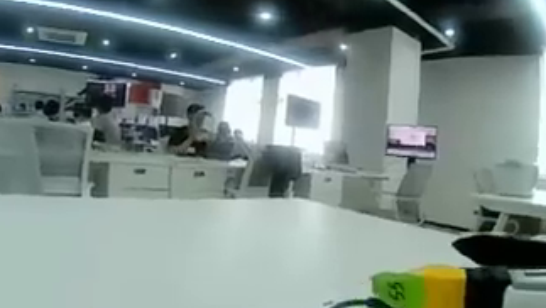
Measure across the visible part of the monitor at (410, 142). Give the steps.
Physical span: about 56.3 cm
Edges: (387, 142), (435, 142)
Span in pixels = 435 - 387 = 48 px
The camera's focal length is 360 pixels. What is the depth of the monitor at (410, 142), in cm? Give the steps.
Depth = focal length * physical span / span in pixels = 360 * 56.3 / 48 = 422.2 cm
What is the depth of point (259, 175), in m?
2.401
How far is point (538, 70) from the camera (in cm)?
394.0
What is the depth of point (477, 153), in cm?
460.7
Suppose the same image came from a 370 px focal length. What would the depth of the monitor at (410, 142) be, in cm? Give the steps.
Depth = focal length * physical span / span in pixels = 370 * 56.3 / 48 = 434.0 cm
